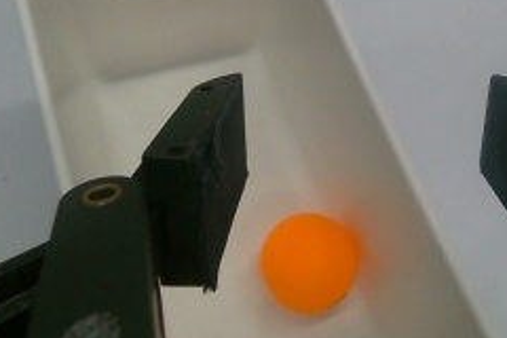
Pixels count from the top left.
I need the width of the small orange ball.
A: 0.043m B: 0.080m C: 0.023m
A
